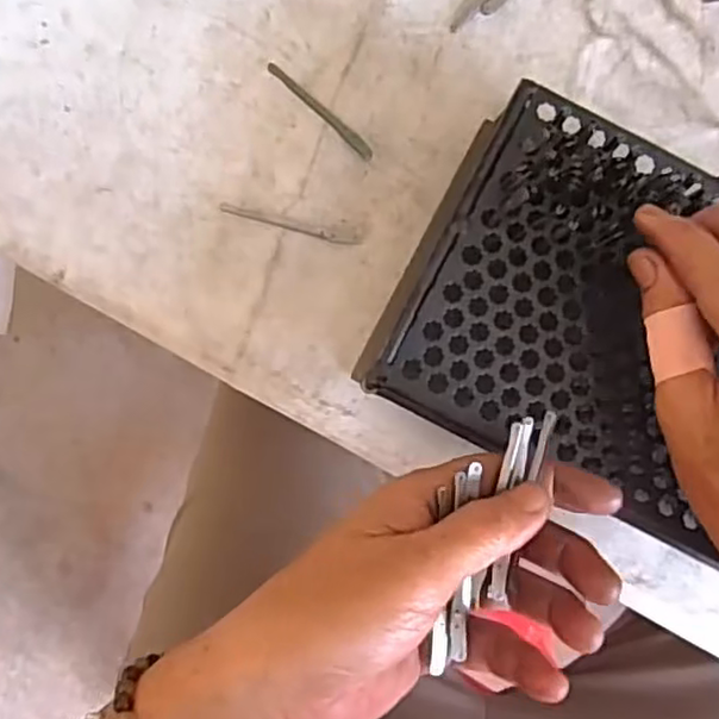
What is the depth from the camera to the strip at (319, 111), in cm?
36.9
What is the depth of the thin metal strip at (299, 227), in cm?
36.7
